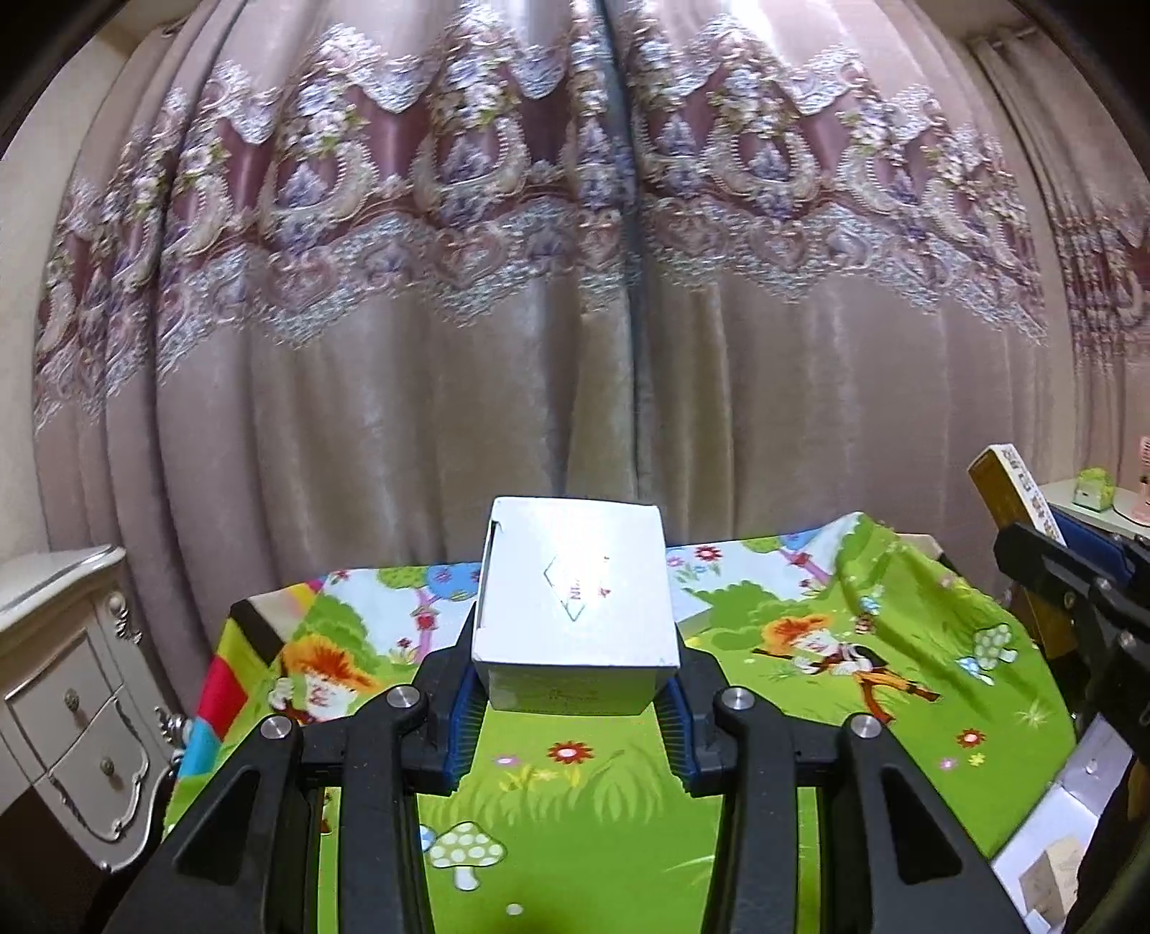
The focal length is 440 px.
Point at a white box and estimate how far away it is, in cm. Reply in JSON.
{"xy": [573, 611], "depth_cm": 8.5}
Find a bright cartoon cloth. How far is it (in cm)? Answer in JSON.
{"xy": [573, 828], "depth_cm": 26.9}
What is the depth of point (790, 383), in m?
0.648
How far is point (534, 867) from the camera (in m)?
0.230
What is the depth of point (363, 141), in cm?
49.0
